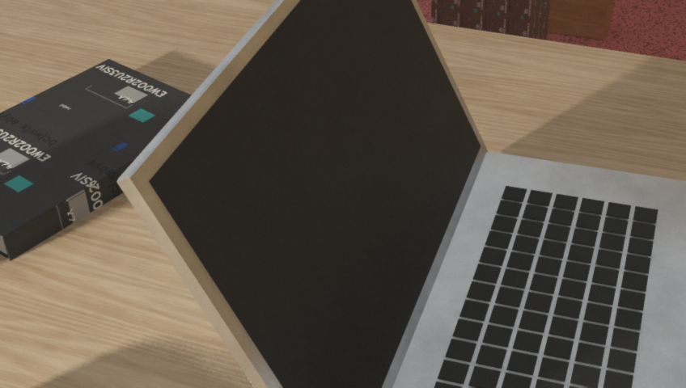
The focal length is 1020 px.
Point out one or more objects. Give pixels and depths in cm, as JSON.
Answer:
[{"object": "book", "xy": [74, 149], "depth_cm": 81.5}]

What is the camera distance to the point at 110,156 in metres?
0.81

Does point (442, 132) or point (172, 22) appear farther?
point (172, 22)

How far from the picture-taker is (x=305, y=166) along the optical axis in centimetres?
57.6

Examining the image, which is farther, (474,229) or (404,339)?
(474,229)

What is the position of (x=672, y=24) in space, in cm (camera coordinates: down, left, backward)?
(-49.7, -96.6, -298.7)

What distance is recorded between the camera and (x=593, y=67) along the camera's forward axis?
0.93m

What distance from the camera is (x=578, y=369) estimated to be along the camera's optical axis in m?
0.61

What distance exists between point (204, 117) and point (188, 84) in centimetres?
44.2

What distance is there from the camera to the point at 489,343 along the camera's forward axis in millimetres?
634

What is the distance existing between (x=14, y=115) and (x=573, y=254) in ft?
1.57

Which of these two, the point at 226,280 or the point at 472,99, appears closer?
the point at 226,280

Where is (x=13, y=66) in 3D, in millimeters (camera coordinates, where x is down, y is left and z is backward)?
(-122, 317, -979)

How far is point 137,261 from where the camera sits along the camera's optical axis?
732 mm

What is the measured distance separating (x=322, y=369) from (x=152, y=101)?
1.304ft

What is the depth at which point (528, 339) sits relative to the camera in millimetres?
634

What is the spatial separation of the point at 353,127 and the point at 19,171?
30.5 cm

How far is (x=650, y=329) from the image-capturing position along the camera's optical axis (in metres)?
0.64
